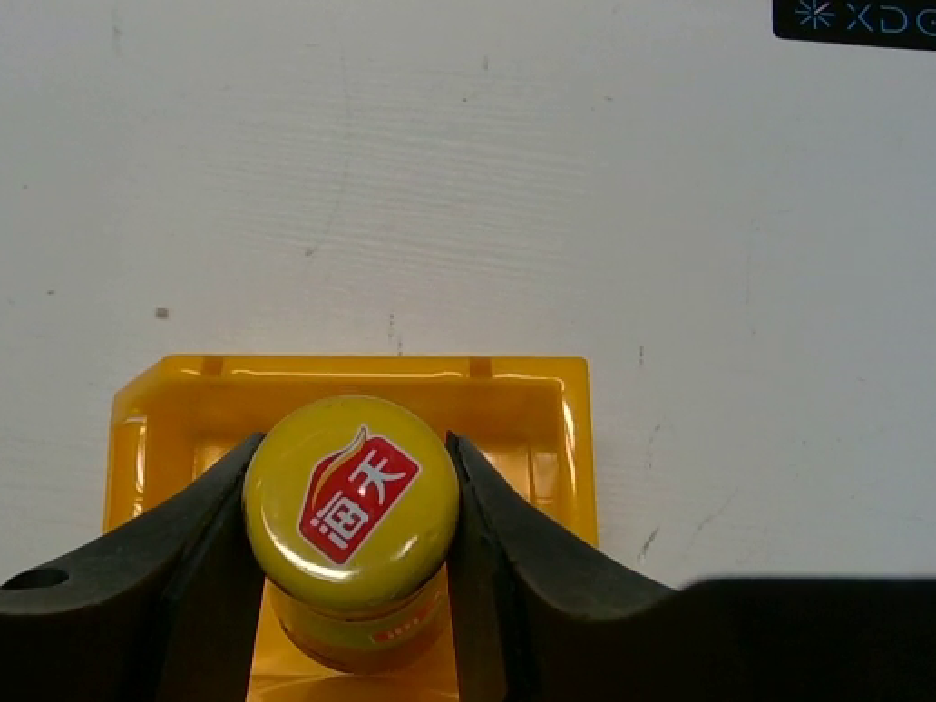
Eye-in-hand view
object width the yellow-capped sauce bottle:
3.0cm
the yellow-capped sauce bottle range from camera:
10.5cm
